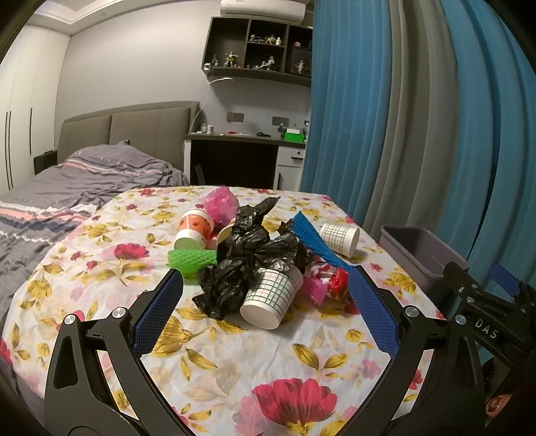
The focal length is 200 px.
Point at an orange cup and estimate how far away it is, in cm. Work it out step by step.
Position in the image: (194, 228)
Edges: (178, 226), (211, 234)
Span in pixels = √((211 − 178)² + (234 − 226)²) = 34 px
Real span ≈ 6.3 cm
Depth = focal length × real span ÷ span in pixels = 200 × 6.3 ÷ 34 = 37.1 cm
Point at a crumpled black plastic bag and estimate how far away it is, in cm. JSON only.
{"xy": [248, 255], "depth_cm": 25.5}
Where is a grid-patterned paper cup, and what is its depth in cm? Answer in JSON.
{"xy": [270, 298], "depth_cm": 22.3}
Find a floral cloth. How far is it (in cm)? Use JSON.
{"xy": [235, 362], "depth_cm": 18.3}
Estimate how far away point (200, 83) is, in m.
1.672
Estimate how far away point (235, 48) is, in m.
1.488
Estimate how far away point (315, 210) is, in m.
0.654
